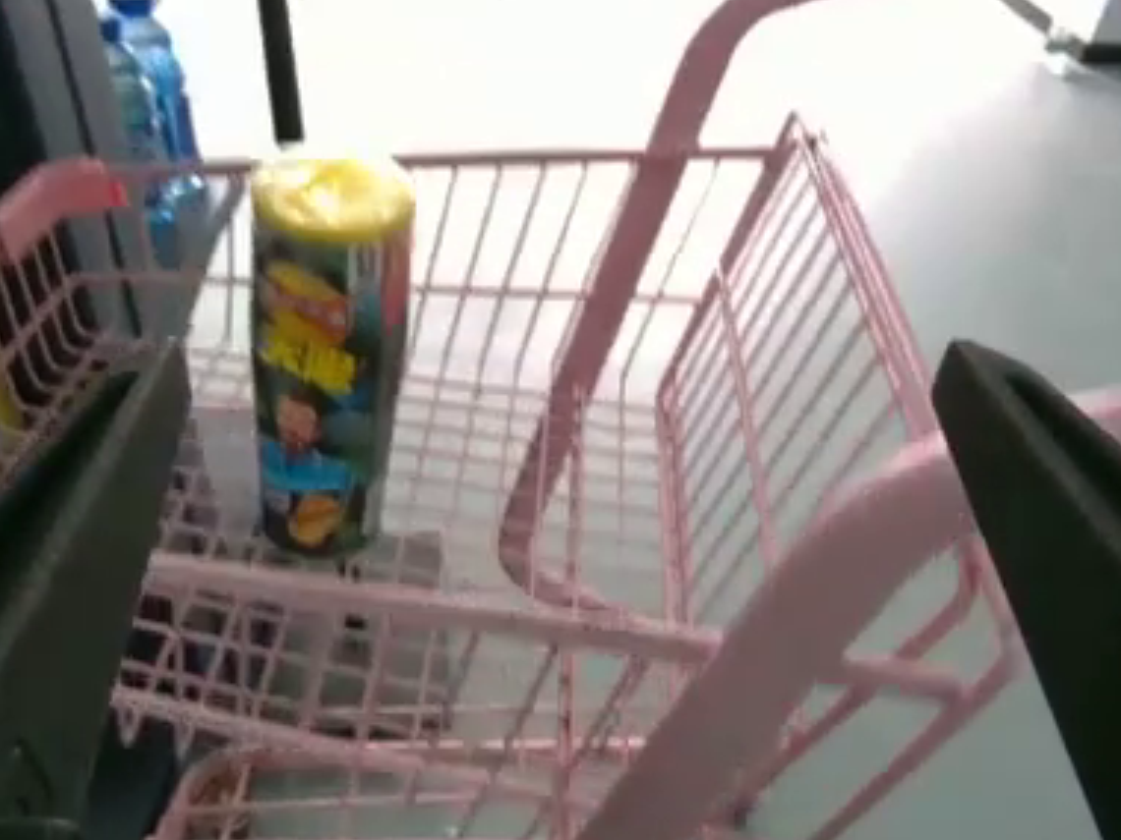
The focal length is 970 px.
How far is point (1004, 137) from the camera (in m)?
2.369
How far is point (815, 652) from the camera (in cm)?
24.9
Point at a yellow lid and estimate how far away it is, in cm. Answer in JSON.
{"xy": [325, 198], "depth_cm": 38.5}
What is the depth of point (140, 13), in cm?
87.7
